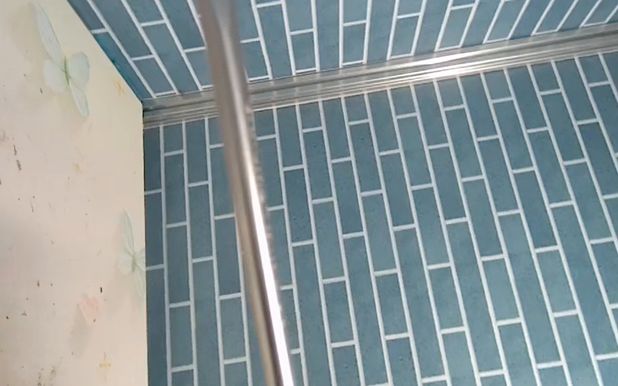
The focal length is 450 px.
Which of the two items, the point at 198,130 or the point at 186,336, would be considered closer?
the point at 186,336

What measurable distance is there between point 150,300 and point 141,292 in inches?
3.51

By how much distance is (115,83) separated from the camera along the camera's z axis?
65.0 centimetres

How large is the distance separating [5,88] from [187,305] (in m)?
0.393

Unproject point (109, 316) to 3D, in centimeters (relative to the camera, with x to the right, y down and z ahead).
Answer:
(-23.7, 13.8, 52.8)

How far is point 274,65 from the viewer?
2.519 feet

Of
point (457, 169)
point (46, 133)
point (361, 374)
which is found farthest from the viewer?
point (457, 169)

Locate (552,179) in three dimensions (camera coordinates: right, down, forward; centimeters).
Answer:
(38.8, -1.6, 71.8)

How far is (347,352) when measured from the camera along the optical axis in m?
0.653

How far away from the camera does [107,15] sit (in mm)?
627

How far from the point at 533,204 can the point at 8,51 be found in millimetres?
705

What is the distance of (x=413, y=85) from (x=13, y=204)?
24.70 inches

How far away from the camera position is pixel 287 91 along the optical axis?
79.9 centimetres

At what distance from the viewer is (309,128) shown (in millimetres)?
788

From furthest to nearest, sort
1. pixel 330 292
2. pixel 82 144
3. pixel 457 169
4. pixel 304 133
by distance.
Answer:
pixel 304 133 > pixel 457 169 > pixel 330 292 > pixel 82 144

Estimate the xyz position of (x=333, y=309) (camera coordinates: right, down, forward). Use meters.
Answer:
(0.036, 0.169, 0.677)

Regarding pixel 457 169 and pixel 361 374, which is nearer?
pixel 361 374

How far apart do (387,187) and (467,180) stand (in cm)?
12.9

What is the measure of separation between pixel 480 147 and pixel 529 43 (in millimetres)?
196

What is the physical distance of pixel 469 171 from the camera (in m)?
0.735

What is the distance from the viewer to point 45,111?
465 millimetres

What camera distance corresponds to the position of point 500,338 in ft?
2.106
